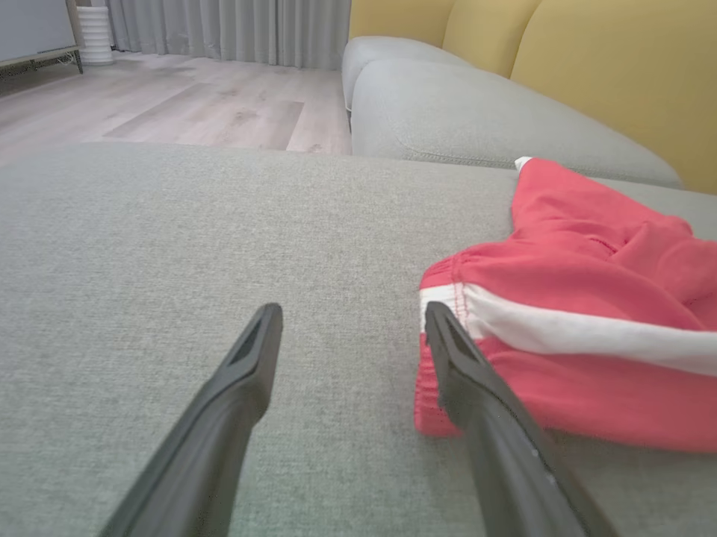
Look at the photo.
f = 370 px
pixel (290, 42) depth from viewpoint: 320.9 cm
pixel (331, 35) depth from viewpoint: 320.4 cm
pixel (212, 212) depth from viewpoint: 25.7 cm
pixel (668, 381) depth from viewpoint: 13.8 cm
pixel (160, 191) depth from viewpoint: 28.2 cm
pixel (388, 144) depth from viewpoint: 66.4 cm
